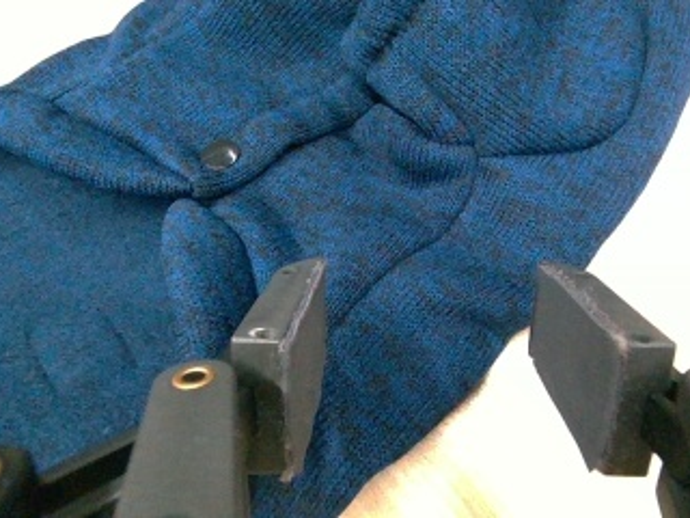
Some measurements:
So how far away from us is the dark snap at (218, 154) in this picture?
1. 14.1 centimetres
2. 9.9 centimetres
1.
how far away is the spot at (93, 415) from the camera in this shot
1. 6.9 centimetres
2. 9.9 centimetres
2.
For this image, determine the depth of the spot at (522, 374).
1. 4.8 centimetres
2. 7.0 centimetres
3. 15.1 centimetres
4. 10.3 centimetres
4.
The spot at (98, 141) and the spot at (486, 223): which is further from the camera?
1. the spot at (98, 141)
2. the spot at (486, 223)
1.
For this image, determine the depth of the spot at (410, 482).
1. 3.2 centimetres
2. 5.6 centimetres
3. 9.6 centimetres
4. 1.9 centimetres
3.
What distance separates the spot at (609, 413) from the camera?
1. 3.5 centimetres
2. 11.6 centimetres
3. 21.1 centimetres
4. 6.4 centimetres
4.
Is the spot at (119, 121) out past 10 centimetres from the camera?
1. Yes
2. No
1.
